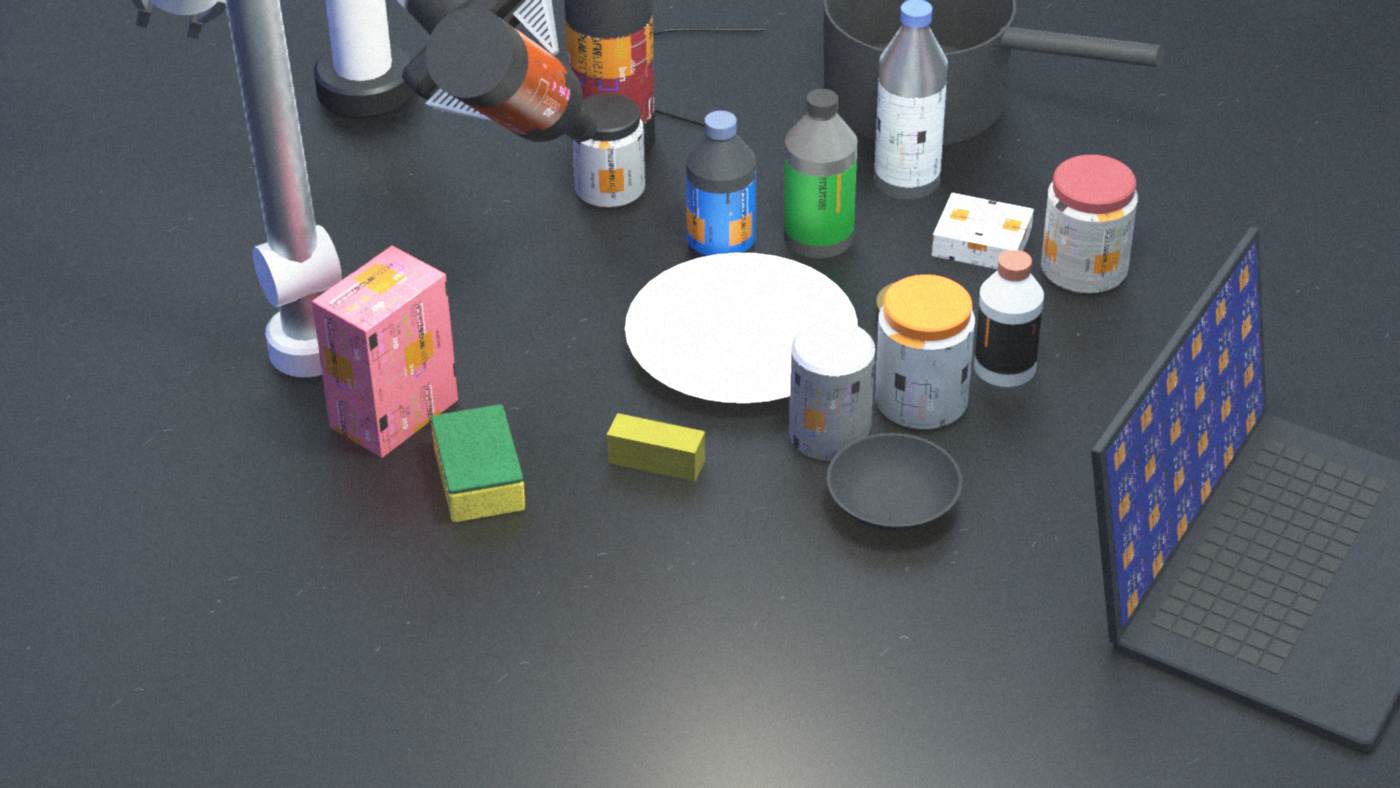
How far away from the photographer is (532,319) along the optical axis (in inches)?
94.68

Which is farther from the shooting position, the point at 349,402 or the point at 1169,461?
the point at 349,402

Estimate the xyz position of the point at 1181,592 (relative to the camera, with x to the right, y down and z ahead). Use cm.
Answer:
(40.6, 16.7, 210.9)

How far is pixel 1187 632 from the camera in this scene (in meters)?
2.074

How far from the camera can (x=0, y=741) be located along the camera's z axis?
6.612 feet

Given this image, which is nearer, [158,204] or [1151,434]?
[1151,434]

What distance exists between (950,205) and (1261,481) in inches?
17.92

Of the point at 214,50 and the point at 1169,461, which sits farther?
the point at 214,50

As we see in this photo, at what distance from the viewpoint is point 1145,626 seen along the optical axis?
6.828 ft

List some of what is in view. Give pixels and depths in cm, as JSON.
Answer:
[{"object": "bowl", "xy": [894, 481], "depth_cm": 222.6}, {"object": "jar", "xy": [611, 153], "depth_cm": 248.3}]

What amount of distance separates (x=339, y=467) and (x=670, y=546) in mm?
316

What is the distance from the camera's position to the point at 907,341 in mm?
2215

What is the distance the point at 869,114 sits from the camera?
2.599 metres

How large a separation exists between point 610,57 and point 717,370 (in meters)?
0.369

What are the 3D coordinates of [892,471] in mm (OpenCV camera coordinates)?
(172, 69, 2233)

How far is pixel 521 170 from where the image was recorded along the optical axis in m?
2.584

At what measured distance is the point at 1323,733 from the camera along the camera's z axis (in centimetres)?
200.3

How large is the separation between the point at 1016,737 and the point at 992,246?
0.601m
